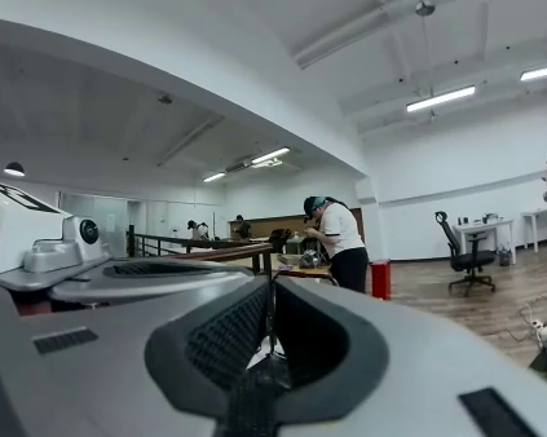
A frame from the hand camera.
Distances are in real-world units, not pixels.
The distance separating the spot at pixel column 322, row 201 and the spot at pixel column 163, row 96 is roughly 246 centimetres.
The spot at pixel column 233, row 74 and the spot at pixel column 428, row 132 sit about 443 centimetres from each other.
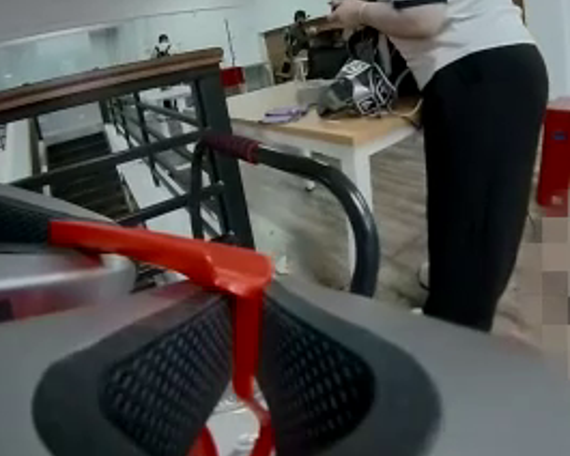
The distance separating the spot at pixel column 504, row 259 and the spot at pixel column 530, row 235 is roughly 85 centimetres.
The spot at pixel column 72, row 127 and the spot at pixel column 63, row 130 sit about 19 centimetres from each other.
